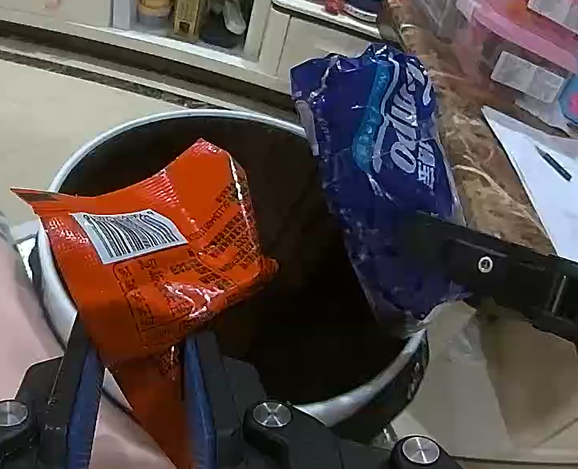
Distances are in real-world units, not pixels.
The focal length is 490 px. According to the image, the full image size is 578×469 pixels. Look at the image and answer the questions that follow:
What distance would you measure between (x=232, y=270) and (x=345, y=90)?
84 mm

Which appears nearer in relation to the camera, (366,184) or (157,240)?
(157,240)

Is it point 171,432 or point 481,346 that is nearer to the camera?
point 171,432

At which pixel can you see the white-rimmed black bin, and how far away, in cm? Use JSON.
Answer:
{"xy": [72, 167], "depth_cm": 23.1}

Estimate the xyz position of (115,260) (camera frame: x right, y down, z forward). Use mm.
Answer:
(-35, 6, 96)

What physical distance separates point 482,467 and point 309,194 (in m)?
0.63

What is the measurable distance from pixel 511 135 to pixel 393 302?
0.43 m

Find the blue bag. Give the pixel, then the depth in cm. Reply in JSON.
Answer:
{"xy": [385, 183], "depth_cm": 17.2}

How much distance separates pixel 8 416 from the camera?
0.226 feet

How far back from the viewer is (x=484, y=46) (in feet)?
1.94

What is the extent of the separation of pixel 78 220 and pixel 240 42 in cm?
124.3

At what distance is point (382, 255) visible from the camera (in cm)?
18.2

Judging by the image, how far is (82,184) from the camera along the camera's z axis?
0.24 m

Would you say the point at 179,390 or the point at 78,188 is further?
the point at 78,188

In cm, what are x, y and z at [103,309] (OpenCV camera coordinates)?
(-3.5, 1.5, 9.1)

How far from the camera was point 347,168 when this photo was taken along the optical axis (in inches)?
6.90

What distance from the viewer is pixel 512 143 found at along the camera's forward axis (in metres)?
0.52

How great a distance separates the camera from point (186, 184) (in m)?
0.13

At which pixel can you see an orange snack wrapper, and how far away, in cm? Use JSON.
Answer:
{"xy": [160, 247], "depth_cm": 10.7}

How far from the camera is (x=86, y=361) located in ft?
0.29
